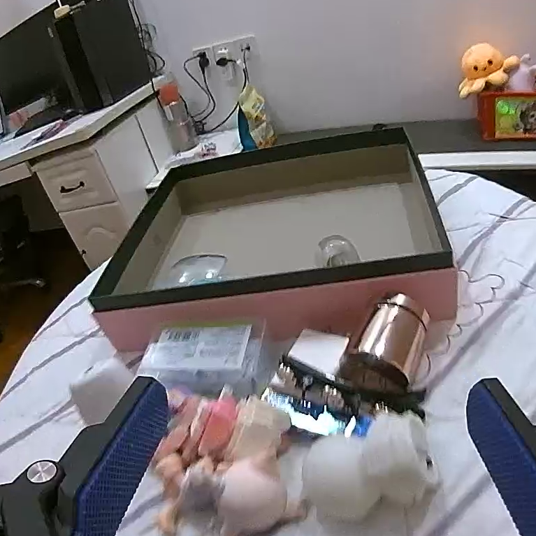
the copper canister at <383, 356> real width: 41 millimeters
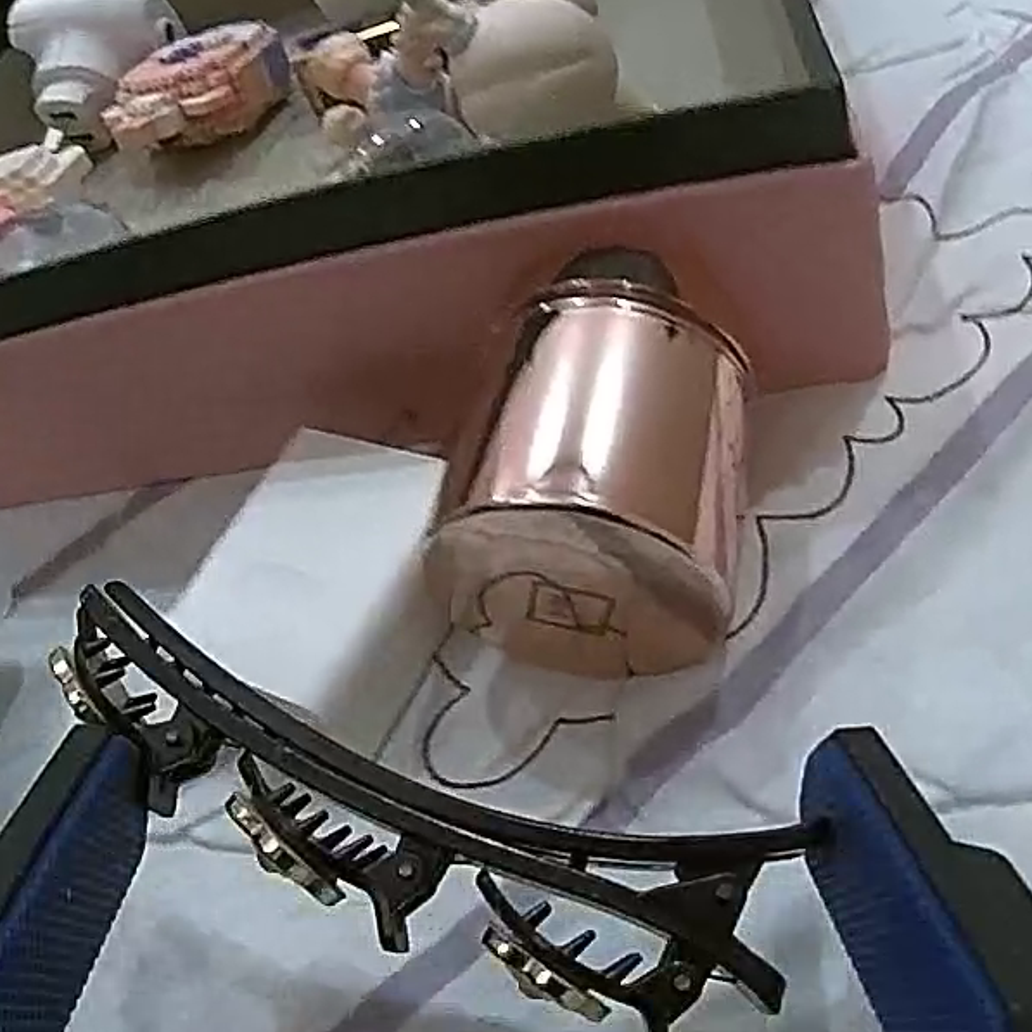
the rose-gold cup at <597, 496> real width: 40 millimeters
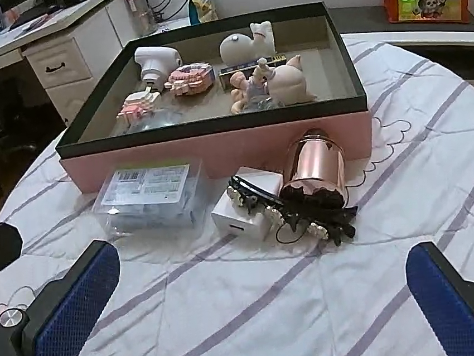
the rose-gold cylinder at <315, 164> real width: 42 millimeters
